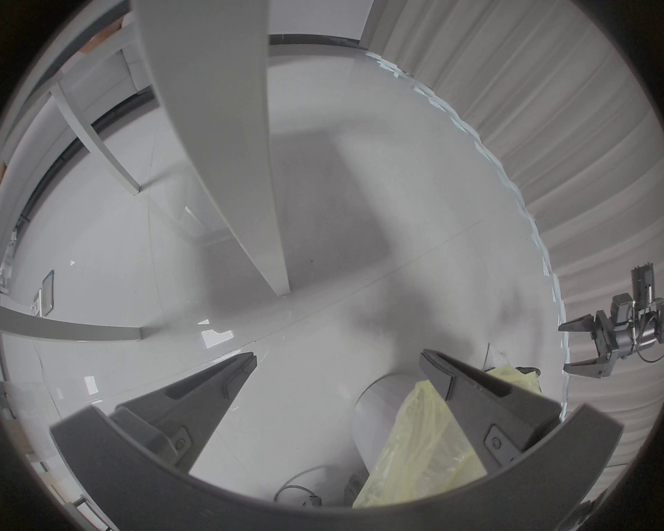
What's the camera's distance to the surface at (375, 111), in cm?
approx. 56.7 cm

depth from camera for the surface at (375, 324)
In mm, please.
approx. 344 mm

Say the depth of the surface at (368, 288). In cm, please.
approx. 36.1 cm

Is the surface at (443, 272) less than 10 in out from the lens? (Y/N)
N

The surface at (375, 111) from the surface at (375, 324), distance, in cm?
approx. 77.5 cm

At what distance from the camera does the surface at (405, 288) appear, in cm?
approx. 37.8 cm

